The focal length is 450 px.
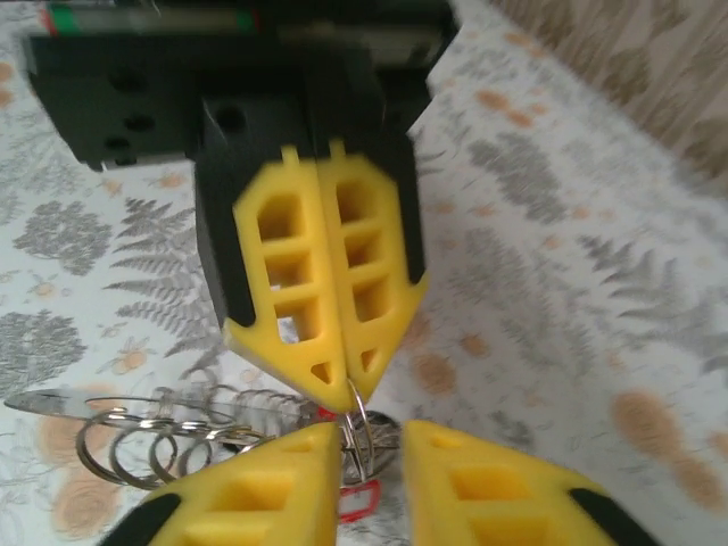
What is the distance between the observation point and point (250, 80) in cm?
9.9

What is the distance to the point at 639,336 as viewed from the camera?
13.04 inches

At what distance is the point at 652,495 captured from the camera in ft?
0.855

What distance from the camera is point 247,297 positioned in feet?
0.320

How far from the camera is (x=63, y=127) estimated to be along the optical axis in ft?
0.309

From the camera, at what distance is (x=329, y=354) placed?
10.7 cm

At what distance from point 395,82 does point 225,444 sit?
0.666ft

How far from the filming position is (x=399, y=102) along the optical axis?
0.138 m

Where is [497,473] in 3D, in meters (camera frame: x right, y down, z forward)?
(0.021, 0.032, 0.071)

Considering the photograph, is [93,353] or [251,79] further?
[93,353]

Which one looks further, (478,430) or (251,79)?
(478,430)

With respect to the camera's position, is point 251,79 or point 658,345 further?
point 658,345

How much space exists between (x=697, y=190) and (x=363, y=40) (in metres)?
0.490

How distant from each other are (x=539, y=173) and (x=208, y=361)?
1.141 ft

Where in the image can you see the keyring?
[356, 412]

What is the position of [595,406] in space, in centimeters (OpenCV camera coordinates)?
(15.0, 8.8, 29.0)

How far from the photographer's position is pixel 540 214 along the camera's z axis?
0.398 m

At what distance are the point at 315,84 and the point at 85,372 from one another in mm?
235
